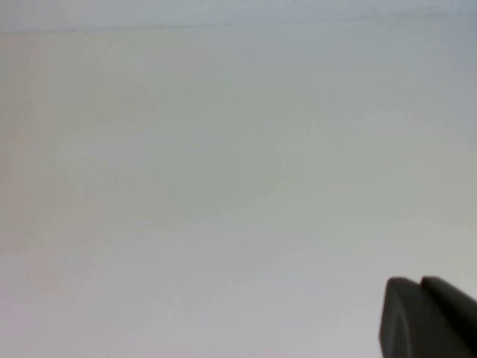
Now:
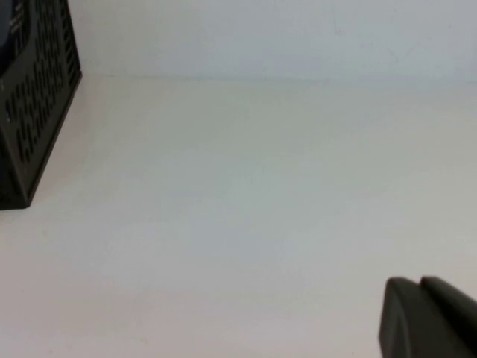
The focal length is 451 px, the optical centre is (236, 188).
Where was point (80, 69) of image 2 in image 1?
out of view
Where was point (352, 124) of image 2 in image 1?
[240, 95]
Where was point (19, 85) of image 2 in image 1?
out of view
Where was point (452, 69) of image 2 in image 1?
[336, 15]
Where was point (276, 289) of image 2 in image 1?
[175, 304]
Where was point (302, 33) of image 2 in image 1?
out of view
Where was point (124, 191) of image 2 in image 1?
[17, 211]
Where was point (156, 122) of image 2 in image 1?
[38, 110]
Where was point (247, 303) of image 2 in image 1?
[152, 323]
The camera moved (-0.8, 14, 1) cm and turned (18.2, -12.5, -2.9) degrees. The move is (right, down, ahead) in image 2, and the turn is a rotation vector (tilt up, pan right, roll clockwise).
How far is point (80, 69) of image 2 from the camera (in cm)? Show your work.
Match in image 1: out of view, so can't triangulate
Depth ≈ 56.1 cm
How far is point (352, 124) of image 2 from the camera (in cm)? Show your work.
Match in image 1: (240, 95)
Lens distortion: small
Corrected for the turn = (240, 95) rotated by (-18.2, 12.5, 2.9) degrees = (341, 243)
Disparity in y = 243 - 124 = 119 px
Pixels from centre = 243 - 188 = 55 px
Depth = (focal length × move down - pixels from centre × move ahead) / disparity = (451 × 14 - 55 × 1) / 119 = (6314 - 55) / 119 = 6259 / 119 = 52.6 cm
